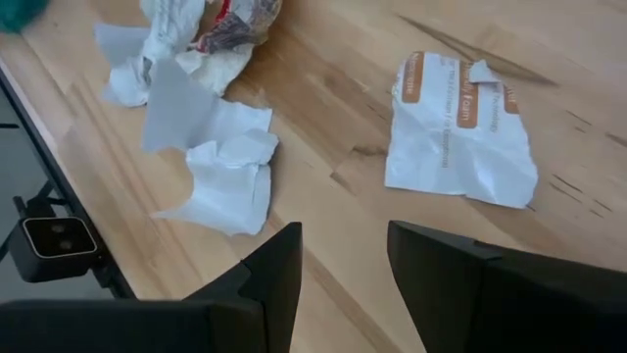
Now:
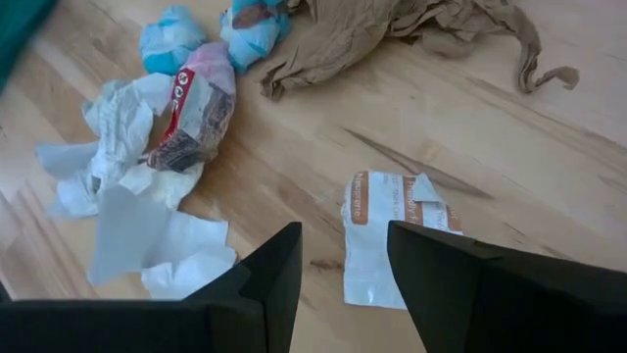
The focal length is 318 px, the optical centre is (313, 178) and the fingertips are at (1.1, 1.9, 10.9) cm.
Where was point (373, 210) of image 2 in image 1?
[426, 90]
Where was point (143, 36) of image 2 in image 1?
out of view
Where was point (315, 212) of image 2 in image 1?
[363, 100]
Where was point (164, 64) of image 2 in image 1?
out of view
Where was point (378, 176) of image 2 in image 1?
[435, 57]
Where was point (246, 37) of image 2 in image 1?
out of view
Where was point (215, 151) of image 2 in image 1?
[265, 35]
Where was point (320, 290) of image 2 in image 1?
[361, 176]
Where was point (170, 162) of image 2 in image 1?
[222, 41]
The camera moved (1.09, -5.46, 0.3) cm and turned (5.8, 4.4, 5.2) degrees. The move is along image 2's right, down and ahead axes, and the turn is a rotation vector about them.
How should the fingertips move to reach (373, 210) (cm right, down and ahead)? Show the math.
Same point in image 1: (426, 90)
Lens distortion: small
With the camera's turn undone = (426, 90) rotated by (-5.8, -4.4, -5.2) degrees = (390, 117)
Shift in y = 117 − 210 = -93 px
Pixels from centre = 117 − 178 = -61 px
Depth = (focal length × move down − pixels from centre × move ahead) ÷ shift = (318 × (-5.46) − (-61) × 0.3) ÷ (-93) = (-1736.28 − (-18.3)) ÷ (-93) = -1717.98 ÷ (-93) = 18.5 cm
Right of the camera = (x − centre x) × depth ÷ focal length = (373 − 313) × 18.5 ÷ 318 = 3.5 cm
Down from the camera = (y − centre y) × depth ÷ focal length = (210 − 178) × 18.5 ÷ 318 = 1.9 cm
From the fingertips = (right, down, depth) − fingertips = (3.5, 1.9, 18.5) − (1.1, 1.9, 10.9) = (2.4, 0.0, 7.6) cm
Would the fingertips close on that exact spot? no
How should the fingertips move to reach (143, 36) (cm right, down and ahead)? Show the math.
Same point in image 1: out of view, so can't triangulate
Depth ≈ 25.4 cm
Right of the camera ≈ -13.8 cm
Down from the camera ≈ -11.5 cm
From the fingertips = (right, down, depth) − fingertips = (-13.8, -11.5, 25.4) − (1.1, 1.9, 10.9) = (-14.9, -13.4, 14.5) cm
Would the fingertips close on that exact spot? no
